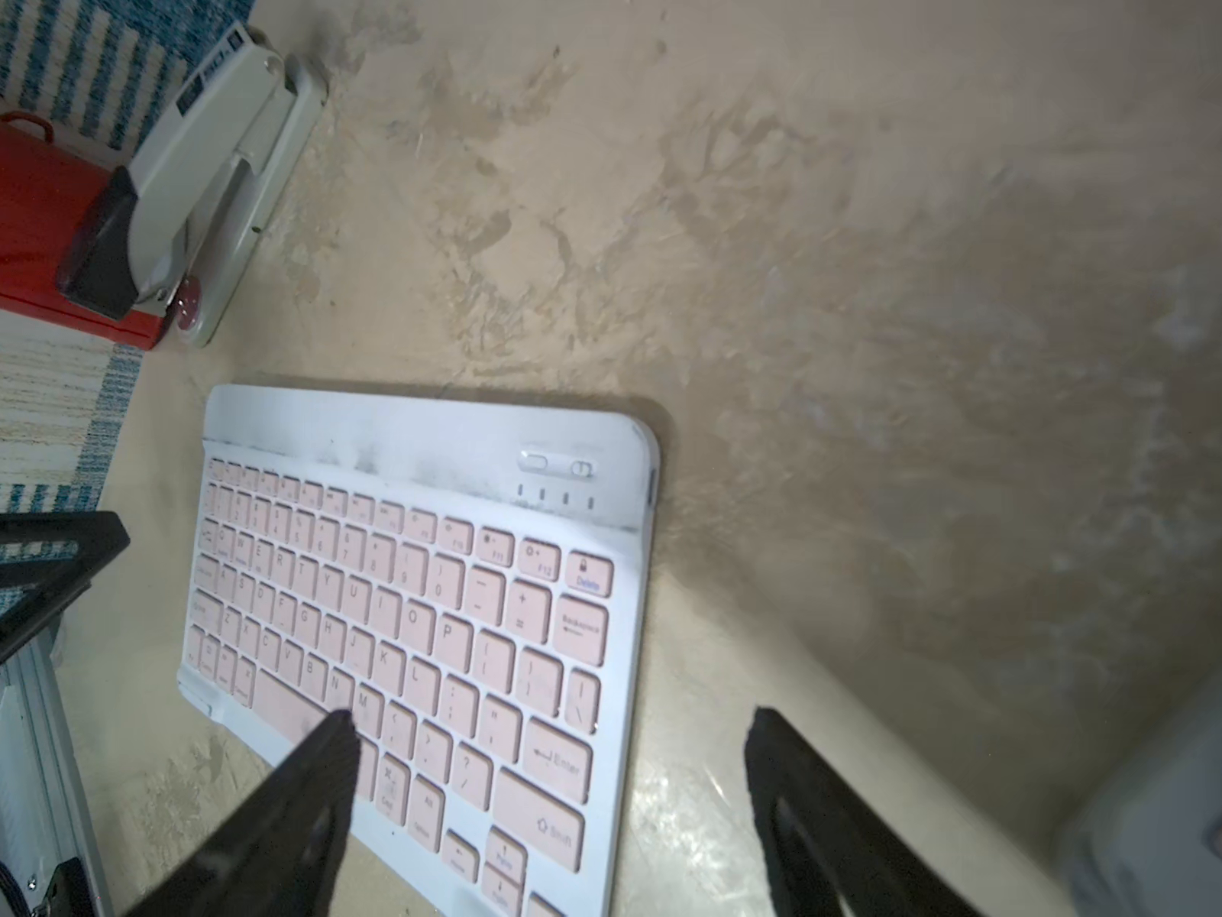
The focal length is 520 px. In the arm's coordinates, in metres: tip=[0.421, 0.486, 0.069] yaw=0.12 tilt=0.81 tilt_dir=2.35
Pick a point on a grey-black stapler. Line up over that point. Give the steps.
Grey-black stapler: pixel (200, 182)
Where the gripper would land: (653, 686)
Gap right in the image: about -0.200 m
Gap up in the image: about 0.185 m
Image right, in the arm's axes = (cos(yaw), sin(yaw)) = (cos(0.12), sin(0.12)) = (0.993, 0.120)
Image up, in the arm's axes = (-sin(yaw), cos(yaw)) = (-0.120, 0.993)
Move = gap right * image right + gap up * image up = -0.200 * (0.993, 0.120) + 0.185 * (-0.120, 0.993) = (-0.221, 0.160) m
Goal = tip + move = (0.421, 0.486) + (-0.221, 0.160) = (0.200, 0.646) m
Length of the move = sqrt((-0.221)^2 + 0.160^2) = 0.273 m
Lined up already (within 0.02 m)? 0.273 >= 0.02, so no
